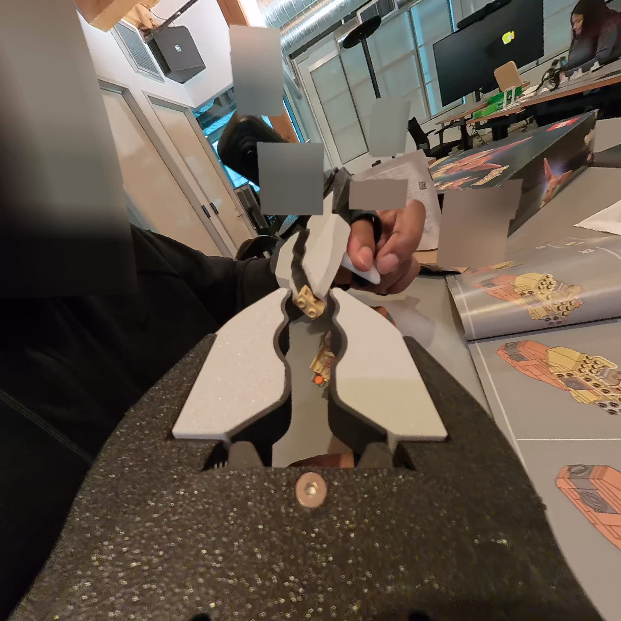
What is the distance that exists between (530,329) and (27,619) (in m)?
0.27

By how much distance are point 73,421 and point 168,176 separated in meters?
3.38

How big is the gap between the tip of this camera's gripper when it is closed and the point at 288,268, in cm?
3.2

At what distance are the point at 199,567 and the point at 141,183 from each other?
3.12 metres

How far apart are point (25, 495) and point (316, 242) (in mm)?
249

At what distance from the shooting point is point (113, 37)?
2.67 meters

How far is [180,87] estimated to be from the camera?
11.655 ft

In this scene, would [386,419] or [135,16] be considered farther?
[135,16]

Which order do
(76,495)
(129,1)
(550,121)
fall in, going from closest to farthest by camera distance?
(76,495)
(550,121)
(129,1)

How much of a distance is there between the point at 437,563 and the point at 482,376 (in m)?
0.19

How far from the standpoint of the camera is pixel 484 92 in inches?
170.96

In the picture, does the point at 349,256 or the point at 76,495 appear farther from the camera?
the point at 76,495

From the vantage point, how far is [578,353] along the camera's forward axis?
17.8 cm

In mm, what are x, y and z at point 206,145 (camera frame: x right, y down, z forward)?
(-1526, -2420, 3811)

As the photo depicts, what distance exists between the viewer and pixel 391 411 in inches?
2.71

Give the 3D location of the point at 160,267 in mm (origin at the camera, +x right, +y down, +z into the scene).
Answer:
(-190, -55, 330)

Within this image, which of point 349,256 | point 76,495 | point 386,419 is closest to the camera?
point 386,419

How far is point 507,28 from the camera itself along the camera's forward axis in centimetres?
380.6

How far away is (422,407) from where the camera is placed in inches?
2.76

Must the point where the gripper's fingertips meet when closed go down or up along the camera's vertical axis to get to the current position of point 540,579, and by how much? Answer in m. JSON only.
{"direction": "down", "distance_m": 0.054}

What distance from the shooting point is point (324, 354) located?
23.0 cm

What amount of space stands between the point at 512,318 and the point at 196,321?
1.114ft

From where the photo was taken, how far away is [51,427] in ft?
0.63

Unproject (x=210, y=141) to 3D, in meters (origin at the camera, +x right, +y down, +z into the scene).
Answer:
(-1.612, -2.717, 4.181)

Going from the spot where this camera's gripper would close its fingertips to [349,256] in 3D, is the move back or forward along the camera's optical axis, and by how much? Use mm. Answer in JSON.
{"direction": "forward", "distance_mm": 20}

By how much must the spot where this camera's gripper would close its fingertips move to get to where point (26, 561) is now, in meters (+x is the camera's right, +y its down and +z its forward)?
(-0.174, 0.163, 0.015)

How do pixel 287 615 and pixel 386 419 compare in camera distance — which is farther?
pixel 386 419
